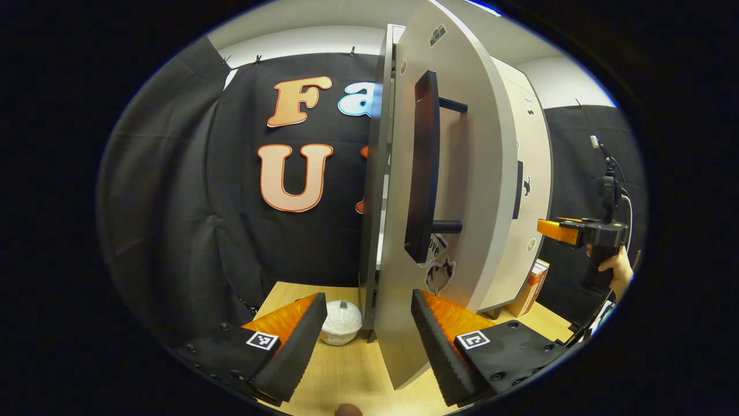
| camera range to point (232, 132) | 0.570 meters |
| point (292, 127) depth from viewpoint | 0.609 meters |
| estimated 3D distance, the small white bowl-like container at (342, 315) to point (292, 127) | 0.729 meters |
